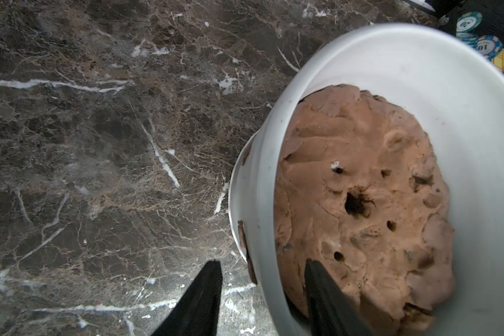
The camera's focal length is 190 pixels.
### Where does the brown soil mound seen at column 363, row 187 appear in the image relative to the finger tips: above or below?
above

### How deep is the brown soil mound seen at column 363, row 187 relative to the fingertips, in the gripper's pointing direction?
6.5 centimetres

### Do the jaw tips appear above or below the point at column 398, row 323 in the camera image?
above

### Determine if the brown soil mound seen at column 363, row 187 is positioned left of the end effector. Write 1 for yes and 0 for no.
0

